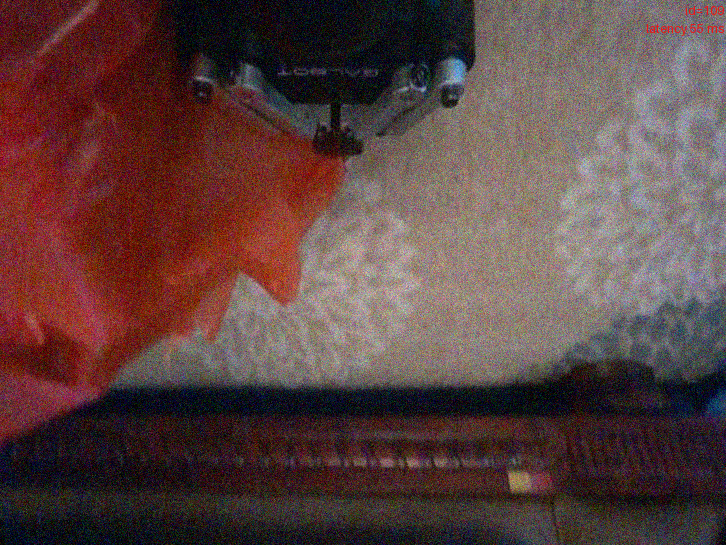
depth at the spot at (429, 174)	40.1 cm
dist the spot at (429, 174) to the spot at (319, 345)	30.8 cm
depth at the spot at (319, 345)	61.3 cm
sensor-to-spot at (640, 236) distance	43.9 cm
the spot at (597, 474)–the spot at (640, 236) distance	24.9 cm
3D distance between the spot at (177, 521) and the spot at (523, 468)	50.5 cm
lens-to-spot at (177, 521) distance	54.2 cm
